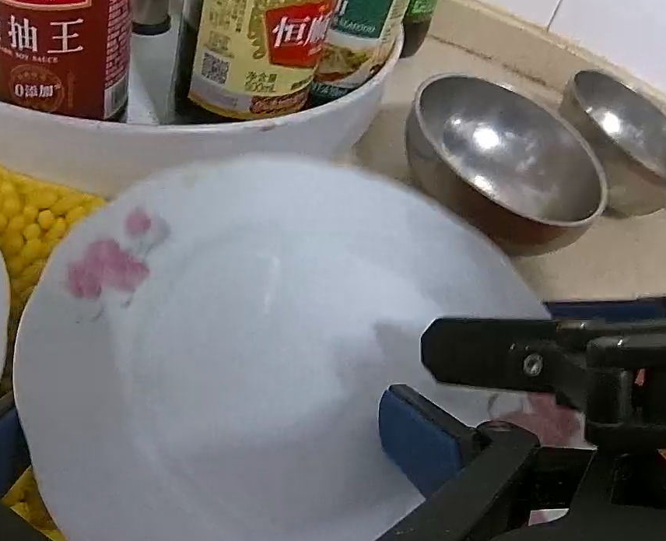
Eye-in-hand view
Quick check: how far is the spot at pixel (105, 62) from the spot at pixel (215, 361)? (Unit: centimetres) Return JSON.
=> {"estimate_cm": 13.9}
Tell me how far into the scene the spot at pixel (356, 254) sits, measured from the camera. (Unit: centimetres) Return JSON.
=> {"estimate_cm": 17.7}
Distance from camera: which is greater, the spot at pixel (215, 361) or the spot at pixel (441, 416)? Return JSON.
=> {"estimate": "spot at pixel (215, 361)"}
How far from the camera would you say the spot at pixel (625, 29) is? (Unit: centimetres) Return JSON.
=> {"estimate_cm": 43.4}
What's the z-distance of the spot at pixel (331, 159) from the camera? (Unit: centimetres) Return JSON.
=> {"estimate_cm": 30.3}
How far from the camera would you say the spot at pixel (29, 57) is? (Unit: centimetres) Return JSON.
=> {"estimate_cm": 19.1}
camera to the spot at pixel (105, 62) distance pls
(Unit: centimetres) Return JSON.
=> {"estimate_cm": 21.1}
